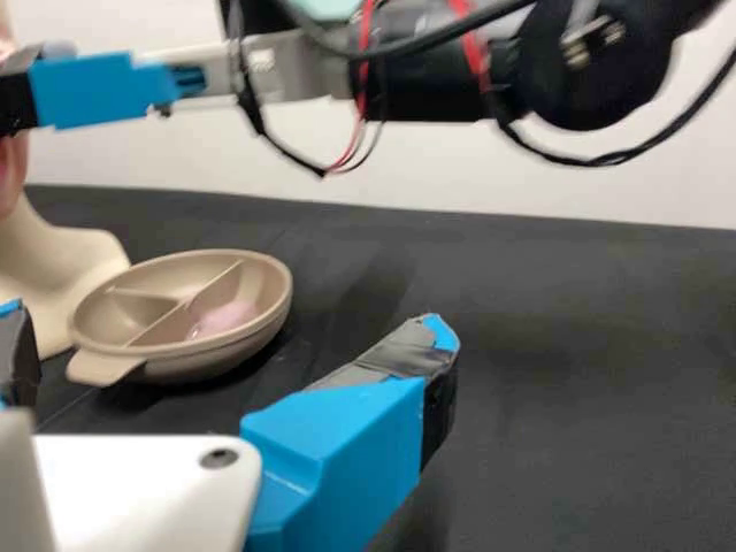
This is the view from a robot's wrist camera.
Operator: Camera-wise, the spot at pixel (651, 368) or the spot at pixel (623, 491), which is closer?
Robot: The spot at pixel (623, 491).
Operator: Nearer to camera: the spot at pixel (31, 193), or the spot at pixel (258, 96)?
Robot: The spot at pixel (258, 96).
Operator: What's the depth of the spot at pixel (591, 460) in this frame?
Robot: 31.9 centimeters.
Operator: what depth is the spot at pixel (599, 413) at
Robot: 35.2 centimeters.
